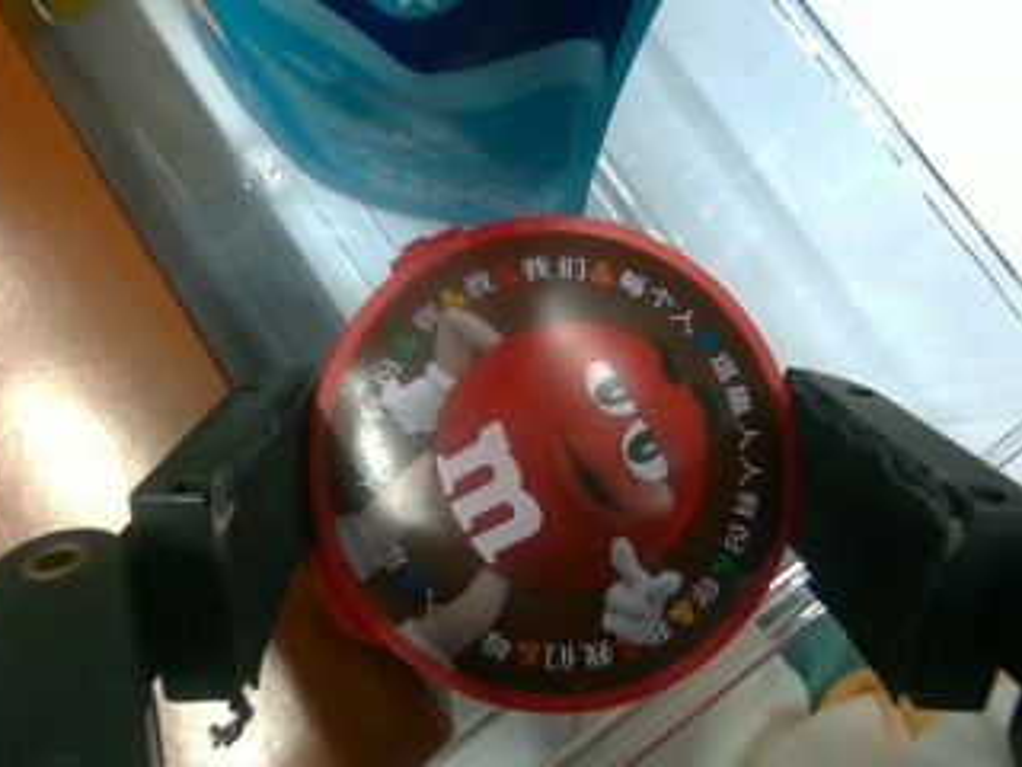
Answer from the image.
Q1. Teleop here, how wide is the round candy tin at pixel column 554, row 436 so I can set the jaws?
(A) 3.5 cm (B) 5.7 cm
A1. B

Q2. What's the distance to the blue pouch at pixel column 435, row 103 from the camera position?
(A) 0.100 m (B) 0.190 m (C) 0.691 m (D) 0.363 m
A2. A

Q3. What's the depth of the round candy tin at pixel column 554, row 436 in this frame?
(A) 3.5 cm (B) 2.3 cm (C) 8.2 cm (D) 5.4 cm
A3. C

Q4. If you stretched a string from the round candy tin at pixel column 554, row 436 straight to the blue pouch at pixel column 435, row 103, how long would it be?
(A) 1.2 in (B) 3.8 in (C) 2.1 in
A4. C

